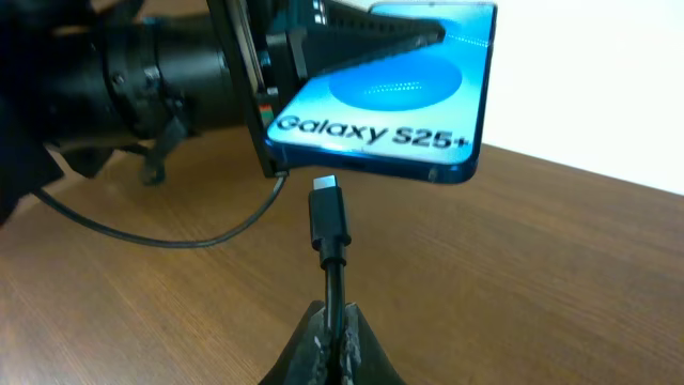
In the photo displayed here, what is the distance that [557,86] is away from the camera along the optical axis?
1.523 ft

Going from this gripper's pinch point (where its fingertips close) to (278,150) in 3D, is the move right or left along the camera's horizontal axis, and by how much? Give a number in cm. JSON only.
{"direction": "left", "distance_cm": 2.2}

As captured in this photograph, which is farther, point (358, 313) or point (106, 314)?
point (106, 314)

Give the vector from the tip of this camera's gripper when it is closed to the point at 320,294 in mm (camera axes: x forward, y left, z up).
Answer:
(313, 22, -86)

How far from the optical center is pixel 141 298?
43.8 centimetres

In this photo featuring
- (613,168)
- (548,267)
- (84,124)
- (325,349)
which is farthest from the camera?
(613,168)

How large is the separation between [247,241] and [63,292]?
253 millimetres

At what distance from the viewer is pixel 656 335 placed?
323mm

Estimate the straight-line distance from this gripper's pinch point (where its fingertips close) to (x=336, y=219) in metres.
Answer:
0.028

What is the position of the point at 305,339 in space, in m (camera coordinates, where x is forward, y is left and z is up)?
(0.070, 0.007, -0.030)

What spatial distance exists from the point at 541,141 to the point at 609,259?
0.662 ft

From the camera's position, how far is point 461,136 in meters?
0.115

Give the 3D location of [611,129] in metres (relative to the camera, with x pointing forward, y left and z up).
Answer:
(0.451, -0.358, 0.081)

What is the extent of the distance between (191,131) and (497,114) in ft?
1.640

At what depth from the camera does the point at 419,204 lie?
499 millimetres

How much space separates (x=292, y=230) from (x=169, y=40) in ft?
1.187

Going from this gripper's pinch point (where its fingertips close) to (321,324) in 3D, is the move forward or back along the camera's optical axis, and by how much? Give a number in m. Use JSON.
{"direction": "back", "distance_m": 0.017}

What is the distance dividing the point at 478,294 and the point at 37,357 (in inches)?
19.86

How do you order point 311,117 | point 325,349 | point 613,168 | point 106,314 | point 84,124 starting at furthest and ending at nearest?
point 613,168
point 106,314
point 84,124
point 311,117
point 325,349

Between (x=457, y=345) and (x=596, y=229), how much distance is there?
0.790ft

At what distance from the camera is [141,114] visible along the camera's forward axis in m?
0.160

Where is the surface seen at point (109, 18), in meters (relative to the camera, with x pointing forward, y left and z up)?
(0.158, 0.105, 0.079)

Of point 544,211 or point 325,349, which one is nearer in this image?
point 325,349

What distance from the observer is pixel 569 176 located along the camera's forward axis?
1.641 feet

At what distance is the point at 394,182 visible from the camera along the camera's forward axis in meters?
0.545

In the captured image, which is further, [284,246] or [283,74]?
[284,246]

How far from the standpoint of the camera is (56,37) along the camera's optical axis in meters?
0.152
